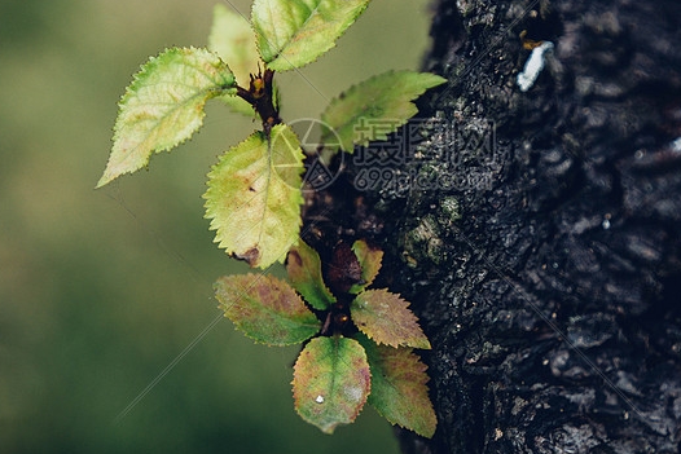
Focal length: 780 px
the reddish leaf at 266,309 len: 29 millimeters
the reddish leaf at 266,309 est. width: 17 millimeters
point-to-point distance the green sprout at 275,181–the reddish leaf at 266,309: 35 millimeters
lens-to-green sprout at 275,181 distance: 194 millimeters
